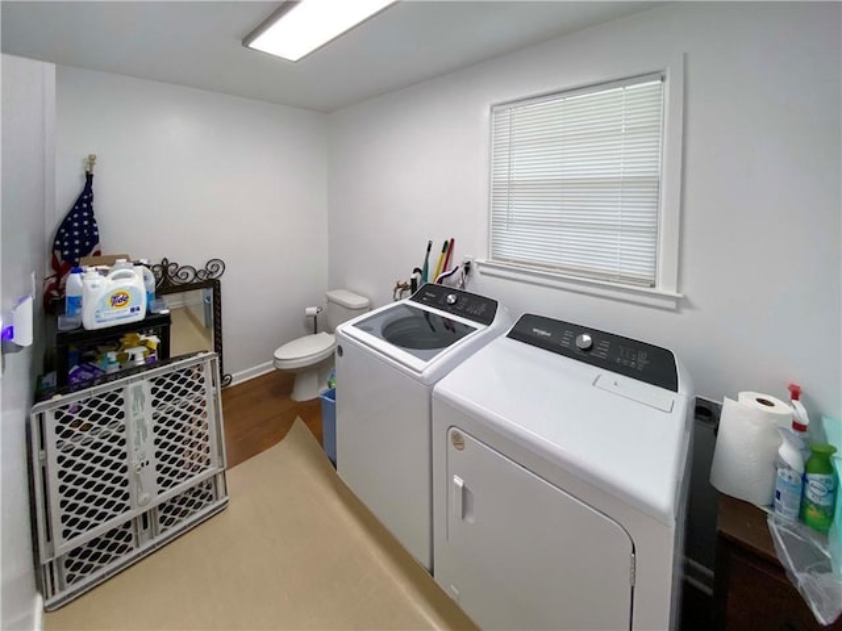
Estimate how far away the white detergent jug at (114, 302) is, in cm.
166.3
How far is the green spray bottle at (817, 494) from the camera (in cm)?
107.7
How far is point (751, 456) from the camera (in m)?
1.184
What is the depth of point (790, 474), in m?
1.110
